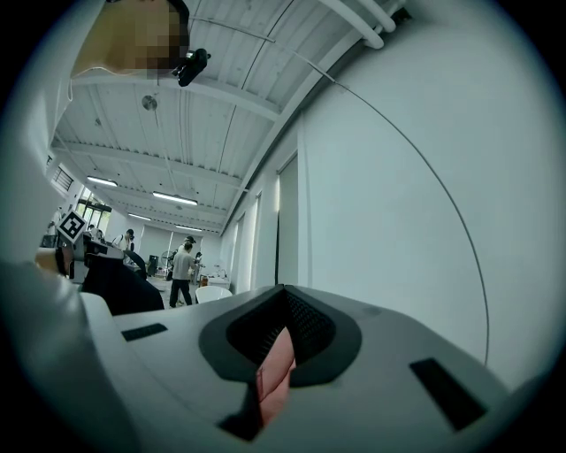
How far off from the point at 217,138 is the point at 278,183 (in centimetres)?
114.9

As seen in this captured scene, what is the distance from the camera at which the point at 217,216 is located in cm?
411.5

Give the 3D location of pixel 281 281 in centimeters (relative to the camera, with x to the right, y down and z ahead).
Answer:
(-4.5, 65.0, 138.9)

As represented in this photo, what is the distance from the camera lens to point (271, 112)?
1.178 m

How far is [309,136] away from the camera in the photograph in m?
1.020

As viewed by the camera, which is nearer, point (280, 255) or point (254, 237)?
point (280, 255)

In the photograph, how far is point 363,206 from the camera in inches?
20.28

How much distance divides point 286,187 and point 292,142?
550 mm

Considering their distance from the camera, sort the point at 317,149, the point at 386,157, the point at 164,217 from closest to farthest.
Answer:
1. the point at 386,157
2. the point at 317,149
3. the point at 164,217

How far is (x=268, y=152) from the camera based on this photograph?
1.944 metres

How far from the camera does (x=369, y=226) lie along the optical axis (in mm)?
481

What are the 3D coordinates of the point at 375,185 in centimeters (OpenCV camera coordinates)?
(36.6, -15.2, 47.7)

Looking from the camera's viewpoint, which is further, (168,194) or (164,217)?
(164,217)

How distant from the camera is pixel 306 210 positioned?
856mm

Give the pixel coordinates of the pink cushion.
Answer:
[274, 376]

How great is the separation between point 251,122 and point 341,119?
4.184ft

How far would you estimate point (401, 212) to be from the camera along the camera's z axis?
37.6 cm

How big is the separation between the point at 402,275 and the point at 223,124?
2.224m
